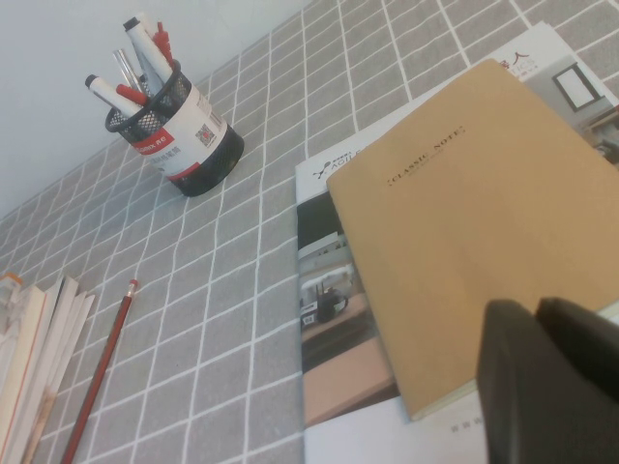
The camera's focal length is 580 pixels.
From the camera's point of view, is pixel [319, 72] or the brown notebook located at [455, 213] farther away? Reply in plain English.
I think pixel [319, 72].
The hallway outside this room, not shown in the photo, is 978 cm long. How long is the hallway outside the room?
The hallway is 978 cm long.
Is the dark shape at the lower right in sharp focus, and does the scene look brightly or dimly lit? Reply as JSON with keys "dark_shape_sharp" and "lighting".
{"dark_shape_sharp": false, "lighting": "moderate, soft and even"}
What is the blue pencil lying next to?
The pencil is reddish-brown, not blue; it's beside some books.
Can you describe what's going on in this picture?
A tan notebook rests on a printed sheet or board on a grey tiled surface. Behind it stands a black mesh cup holding markers, and a reddish-brown pencil lies near some books on the left. A dark, blurry shape pokes in at the lower right.
